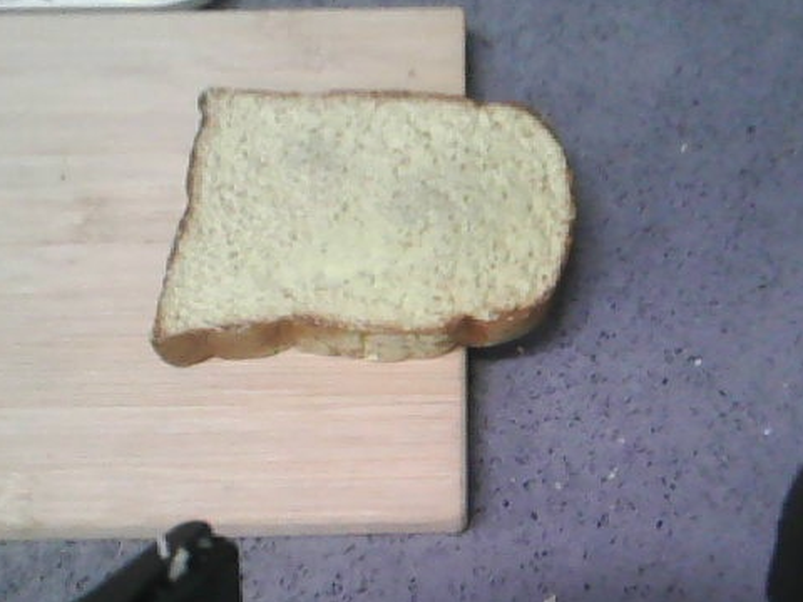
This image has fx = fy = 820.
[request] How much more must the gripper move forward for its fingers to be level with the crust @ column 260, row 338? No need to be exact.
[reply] 0.17m
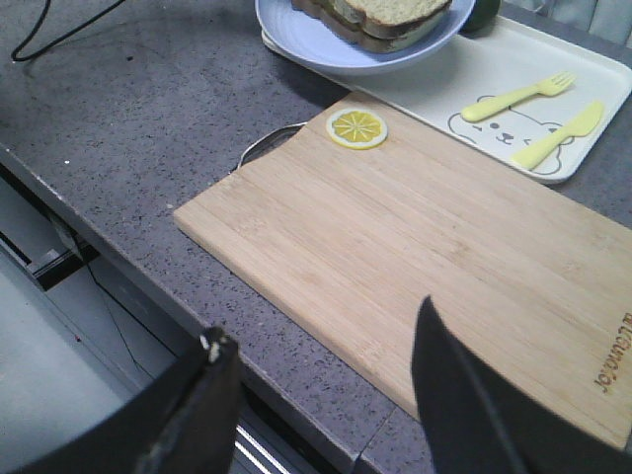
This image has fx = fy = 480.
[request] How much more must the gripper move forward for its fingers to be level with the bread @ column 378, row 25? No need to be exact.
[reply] 0.44m
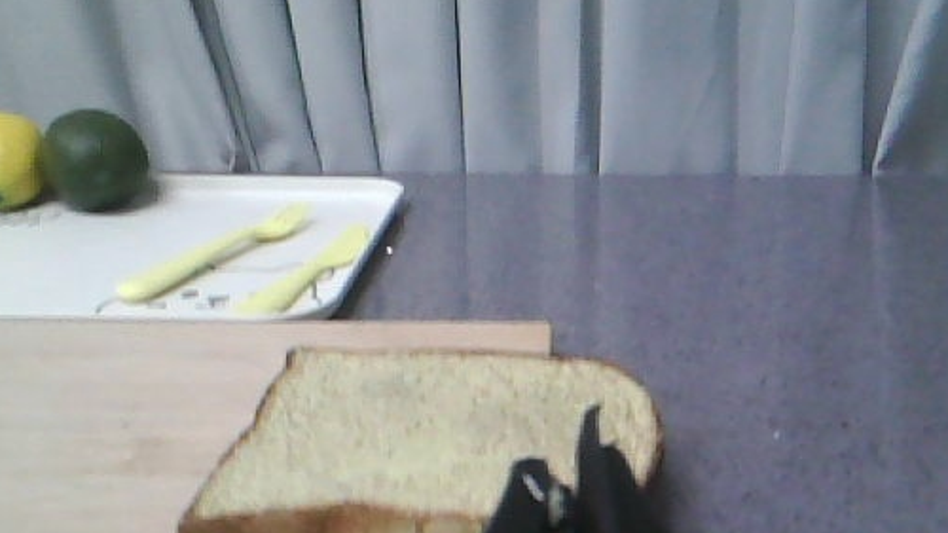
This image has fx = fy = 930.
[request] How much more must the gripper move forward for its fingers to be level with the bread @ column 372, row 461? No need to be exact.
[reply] 0.16m
